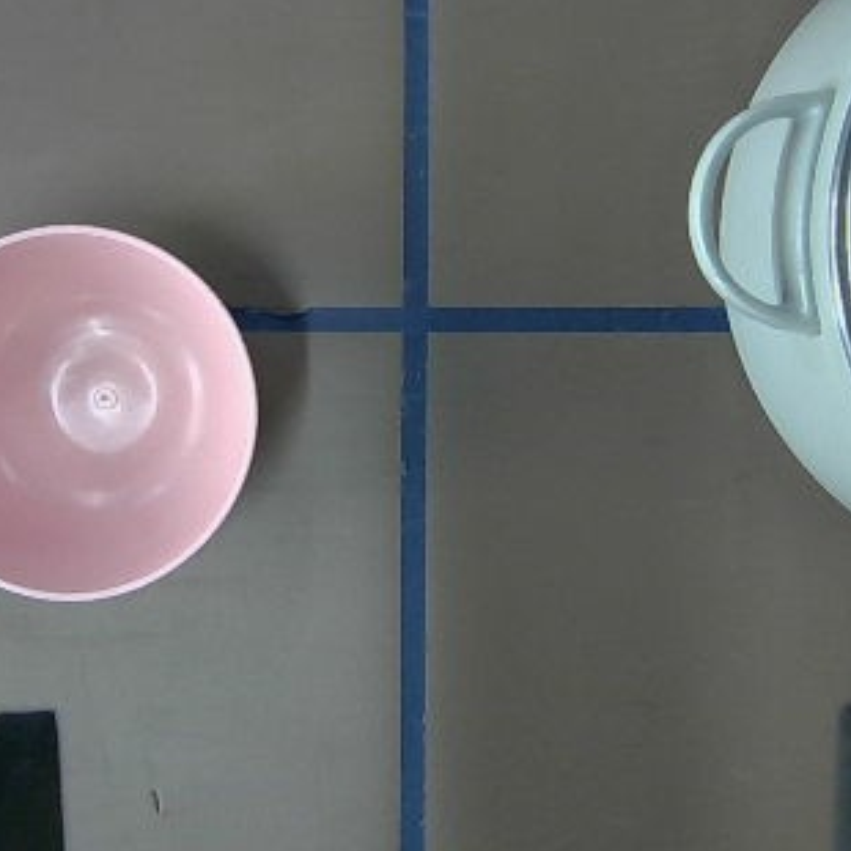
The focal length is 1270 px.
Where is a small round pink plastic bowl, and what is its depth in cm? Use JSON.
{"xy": [70, 391], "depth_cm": 50.5}
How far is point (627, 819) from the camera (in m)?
0.502
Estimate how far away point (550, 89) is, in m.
0.502
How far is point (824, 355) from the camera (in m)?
0.382
